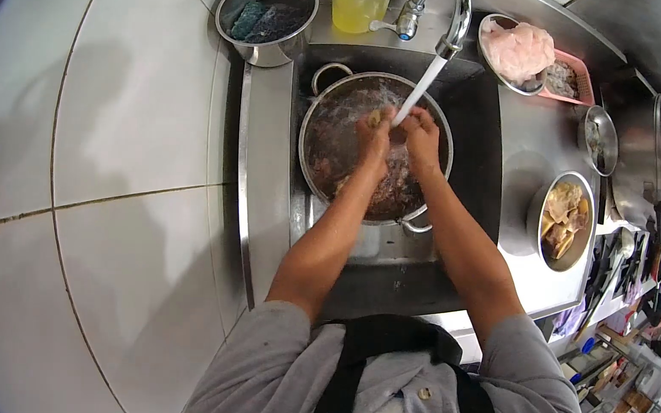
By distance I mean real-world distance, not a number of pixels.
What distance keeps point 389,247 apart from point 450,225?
42.6 cm

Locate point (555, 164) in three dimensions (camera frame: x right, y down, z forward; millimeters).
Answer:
(518, -103, 433)

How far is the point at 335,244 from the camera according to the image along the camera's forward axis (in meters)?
0.390

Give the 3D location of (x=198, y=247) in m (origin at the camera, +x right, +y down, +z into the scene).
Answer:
(-0.208, 0.062, 0.371)

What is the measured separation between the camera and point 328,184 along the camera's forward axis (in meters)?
0.608

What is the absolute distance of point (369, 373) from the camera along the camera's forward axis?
0.683 feet

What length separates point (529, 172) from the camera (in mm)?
432

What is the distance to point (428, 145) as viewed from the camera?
1.270ft

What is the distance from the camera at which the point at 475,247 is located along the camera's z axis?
12.54 inches

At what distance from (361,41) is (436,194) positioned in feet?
1.080

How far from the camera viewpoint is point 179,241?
316 mm

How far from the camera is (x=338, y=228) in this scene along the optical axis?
395mm

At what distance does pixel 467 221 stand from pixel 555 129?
15.39 inches

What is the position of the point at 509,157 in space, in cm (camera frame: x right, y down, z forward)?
(35.7, -10.2, 43.0)

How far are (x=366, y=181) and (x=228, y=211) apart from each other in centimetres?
28.0

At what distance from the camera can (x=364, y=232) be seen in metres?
0.749
